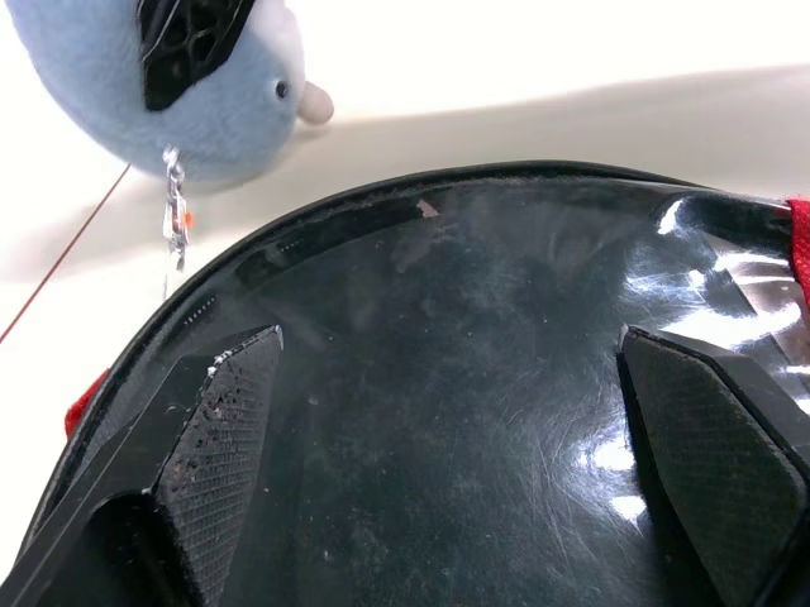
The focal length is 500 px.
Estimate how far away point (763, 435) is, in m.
0.063
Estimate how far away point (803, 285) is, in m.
0.108
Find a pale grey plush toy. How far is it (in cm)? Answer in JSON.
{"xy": [195, 76], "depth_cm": 15.2}
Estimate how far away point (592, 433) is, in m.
0.097
